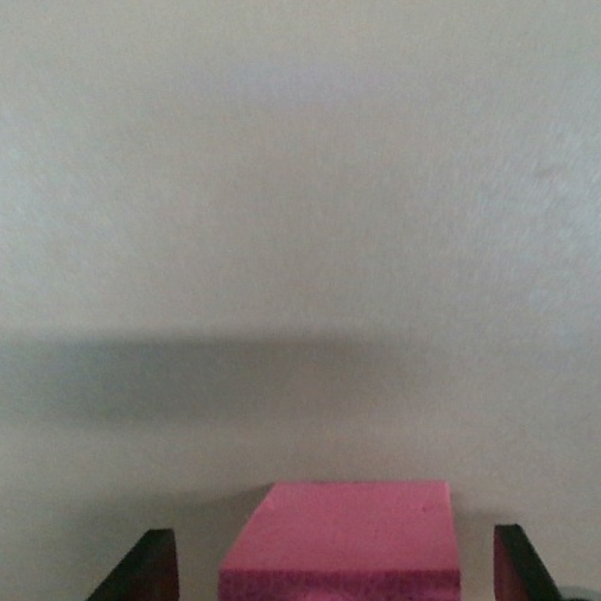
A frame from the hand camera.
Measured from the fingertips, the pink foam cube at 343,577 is 4 cm away.
